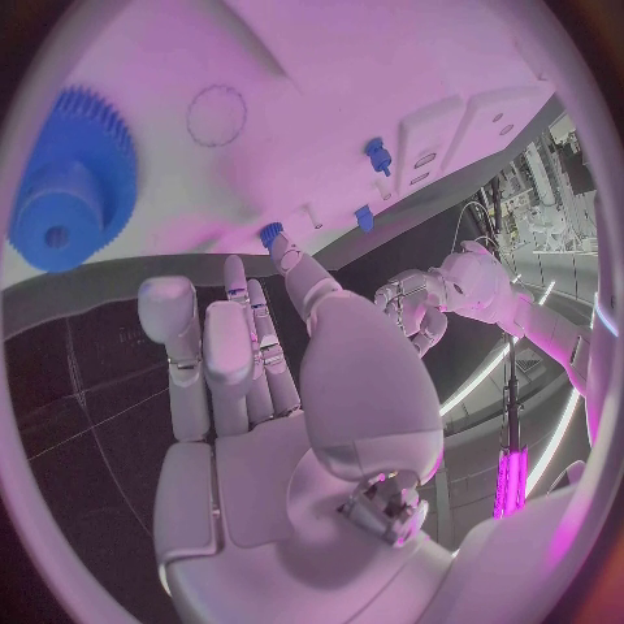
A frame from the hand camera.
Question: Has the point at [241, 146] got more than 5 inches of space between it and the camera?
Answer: No

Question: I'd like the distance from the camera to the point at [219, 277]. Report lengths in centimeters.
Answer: Approx. 20.8 centimeters

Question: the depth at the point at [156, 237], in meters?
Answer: Approx. 0.084 meters

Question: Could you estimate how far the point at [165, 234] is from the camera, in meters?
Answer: Approx. 0.088 meters

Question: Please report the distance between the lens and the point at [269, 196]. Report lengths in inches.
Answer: Approx. 4.5 inches

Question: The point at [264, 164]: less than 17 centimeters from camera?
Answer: Yes

